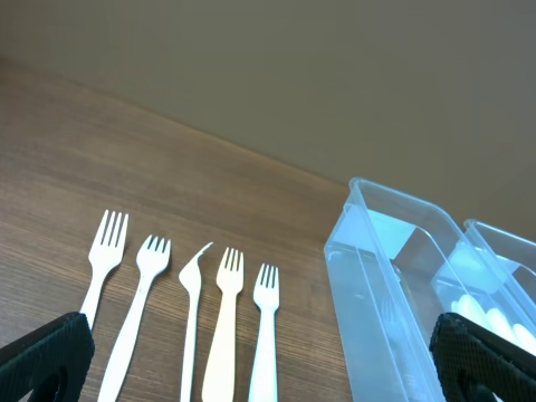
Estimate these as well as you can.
Is the white plastic fork located at (x=106, y=249) beyond where the jaws end up after a 10 centimeters advance along their pointing direction?
A) Yes
B) No
A)
If I wanted my jaws lined up with the white plastic fork located at (x=106, y=249), how far would I slide sideways?
A) 14.2 centimeters right
B) 14.2 centimeters left
B)
